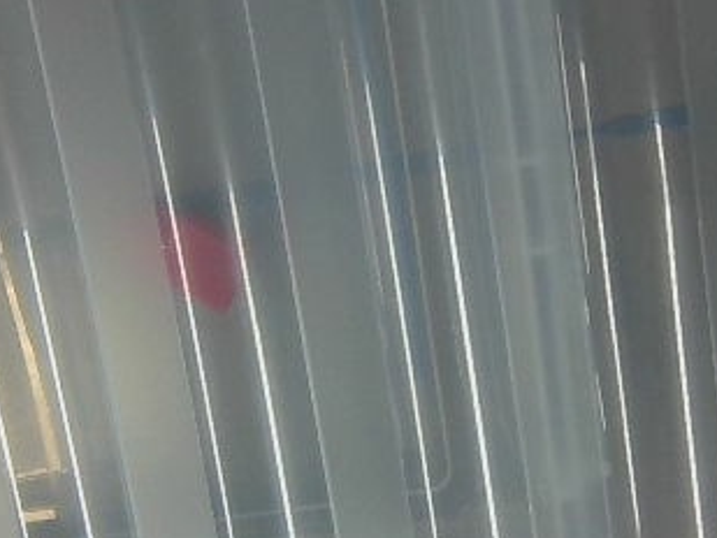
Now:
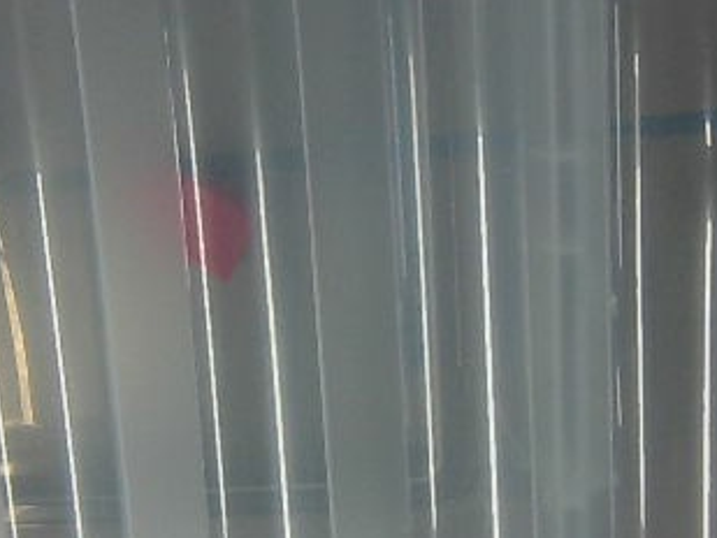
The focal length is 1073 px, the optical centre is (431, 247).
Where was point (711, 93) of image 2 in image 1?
[658, 92]
